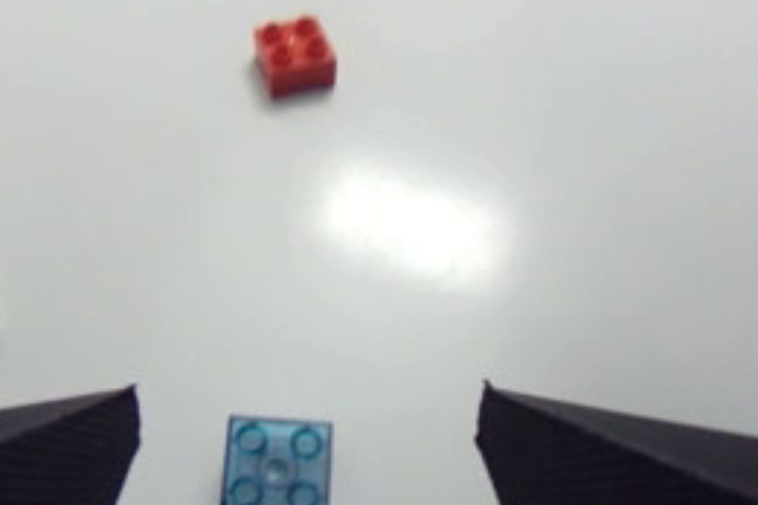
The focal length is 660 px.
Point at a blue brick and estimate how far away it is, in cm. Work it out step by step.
Position in the image: (280, 474)
Edges: (225, 468), (329, 478)
Size in the image = √((329 - 225)² + (478 - 468)²) = 104 px
Physical size ≈ 3.0 cm
Distance = focal length × physical size / size in the image = 660 × 3.0 / 104 = 19.0 cm
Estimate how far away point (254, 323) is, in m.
0.246
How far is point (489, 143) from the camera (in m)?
0.292
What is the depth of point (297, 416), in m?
0.228
